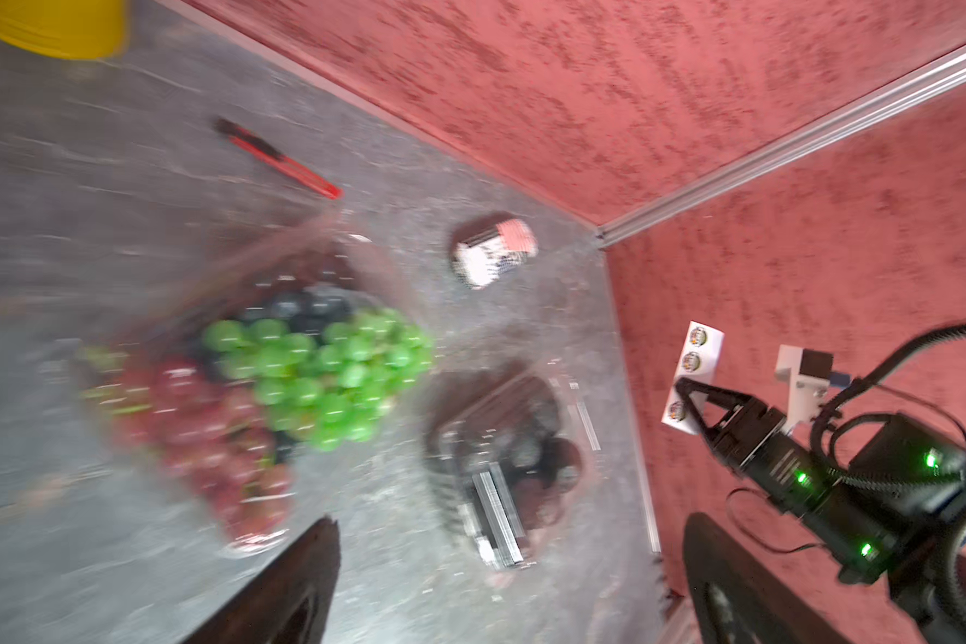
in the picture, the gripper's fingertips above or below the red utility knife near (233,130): Below.
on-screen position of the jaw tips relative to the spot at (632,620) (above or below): Above.
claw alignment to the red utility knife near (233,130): Left: 23.5cm and up: 8.5cm.
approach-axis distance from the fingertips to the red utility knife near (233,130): 28.4cm.
